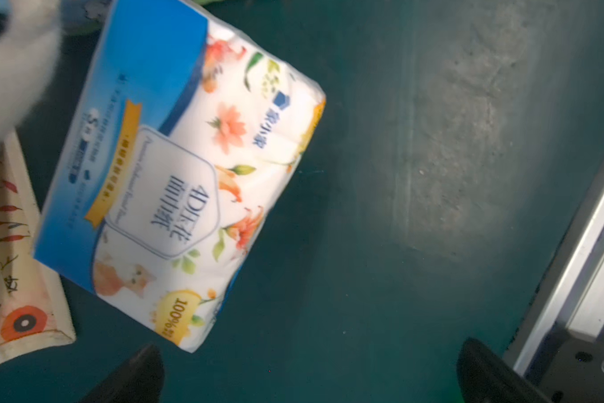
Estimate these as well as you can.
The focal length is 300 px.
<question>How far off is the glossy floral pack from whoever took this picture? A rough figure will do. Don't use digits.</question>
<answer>One hundred eight millimetres.</answer>
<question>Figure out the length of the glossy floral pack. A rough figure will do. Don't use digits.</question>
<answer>One hundred fourteen millimetres.</answer>
